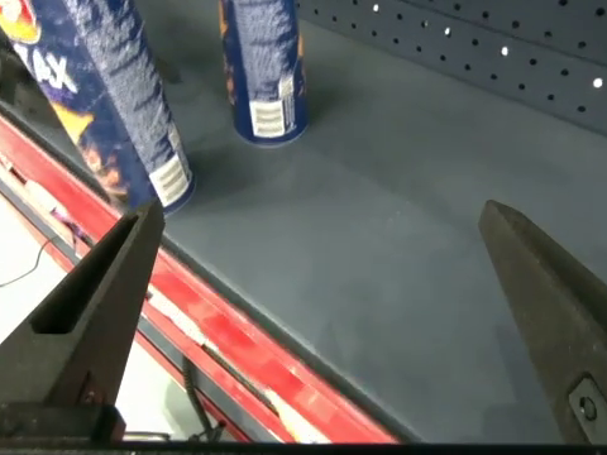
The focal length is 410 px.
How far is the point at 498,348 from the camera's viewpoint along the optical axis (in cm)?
23.8

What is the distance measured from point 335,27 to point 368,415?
376mm

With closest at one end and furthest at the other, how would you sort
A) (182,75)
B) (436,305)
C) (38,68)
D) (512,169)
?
1. (38,68)
2. (436,305)
3. (512,169)
4. (182,75)

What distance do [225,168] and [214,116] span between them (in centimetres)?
6.7

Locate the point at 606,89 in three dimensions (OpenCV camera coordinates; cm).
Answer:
(22.7, -10.4, 32.1)

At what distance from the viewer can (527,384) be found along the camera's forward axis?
0.742 feet

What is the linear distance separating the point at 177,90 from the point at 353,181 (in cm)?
19.7

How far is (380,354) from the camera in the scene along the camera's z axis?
235mm

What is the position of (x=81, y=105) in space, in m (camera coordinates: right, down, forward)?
(-0.116, -0.064, 0.212)

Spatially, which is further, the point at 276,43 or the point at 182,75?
the point at 182,75

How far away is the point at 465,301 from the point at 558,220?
0.325ft

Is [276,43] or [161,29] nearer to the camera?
[276,43]

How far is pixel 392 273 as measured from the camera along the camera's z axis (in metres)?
0.267

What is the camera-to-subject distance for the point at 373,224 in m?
0.291

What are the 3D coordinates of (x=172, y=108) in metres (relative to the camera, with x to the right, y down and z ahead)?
(-0.119, -0.108, 0.372)

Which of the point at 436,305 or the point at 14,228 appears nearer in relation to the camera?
the point at 436,305

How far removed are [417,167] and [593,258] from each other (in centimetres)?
12.9

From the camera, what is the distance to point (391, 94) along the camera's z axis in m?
0.376

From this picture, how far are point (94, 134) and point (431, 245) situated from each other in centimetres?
21.8

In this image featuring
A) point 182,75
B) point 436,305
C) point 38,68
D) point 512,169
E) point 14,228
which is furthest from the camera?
point 14,228

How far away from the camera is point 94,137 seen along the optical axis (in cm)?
22.9

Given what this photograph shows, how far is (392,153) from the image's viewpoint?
0.332 meters

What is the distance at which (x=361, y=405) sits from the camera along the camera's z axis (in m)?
0.223
